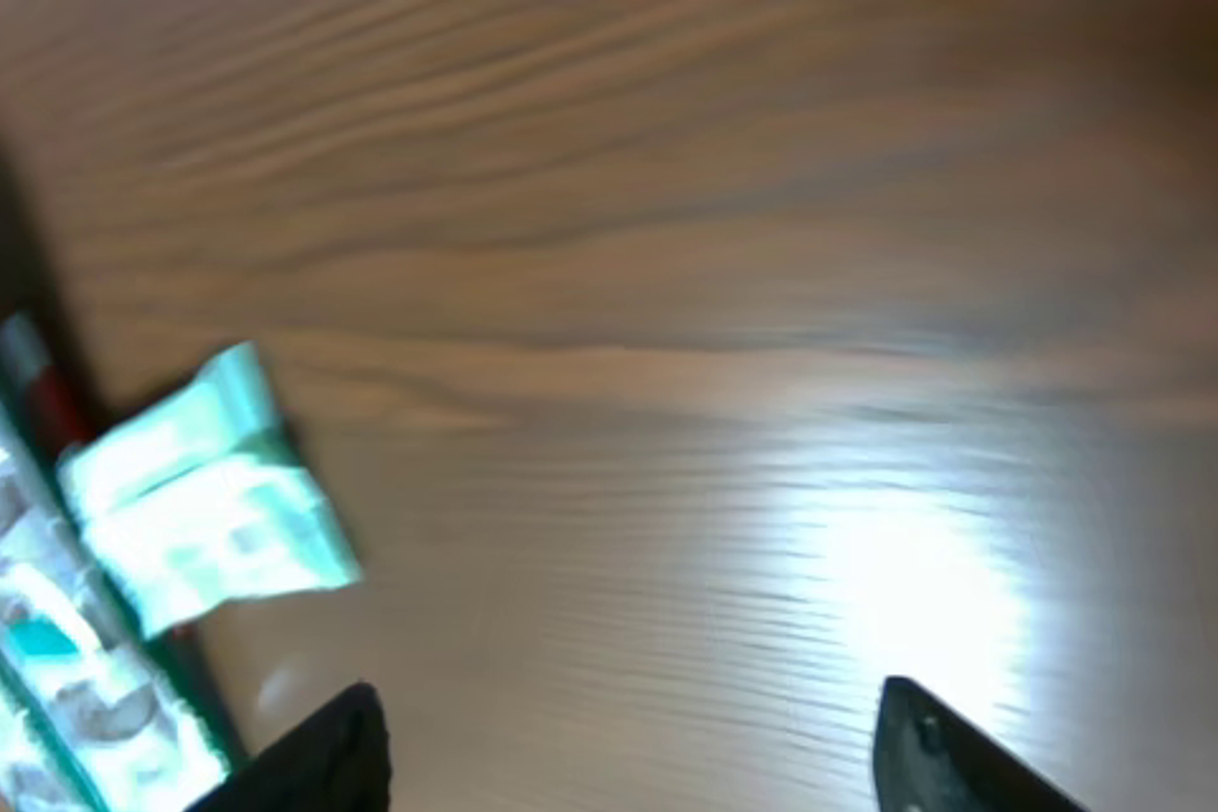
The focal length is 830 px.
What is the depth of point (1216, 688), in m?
0.156
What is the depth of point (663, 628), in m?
0.224
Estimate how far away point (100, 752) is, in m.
0.369
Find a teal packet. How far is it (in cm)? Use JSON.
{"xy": [194, 493], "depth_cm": 28.4}
